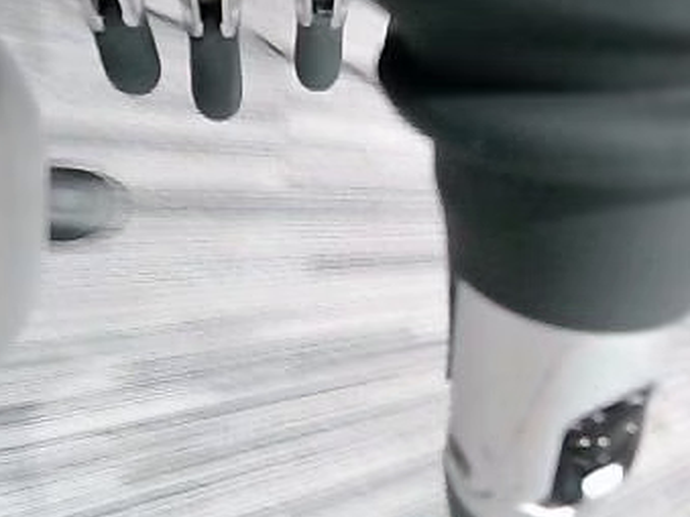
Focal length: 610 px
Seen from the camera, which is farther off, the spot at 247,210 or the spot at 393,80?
The spot at 247,210 is further.

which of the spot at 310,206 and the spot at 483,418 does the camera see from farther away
I think the spot at 310,206.

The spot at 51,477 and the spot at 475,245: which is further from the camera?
The spot at 51,477, by depth.

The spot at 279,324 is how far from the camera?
I'd estimate 709 mm.

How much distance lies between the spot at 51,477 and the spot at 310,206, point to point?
My estimate is 382 mm.

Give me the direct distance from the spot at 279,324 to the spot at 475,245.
Looks like 650 mm.

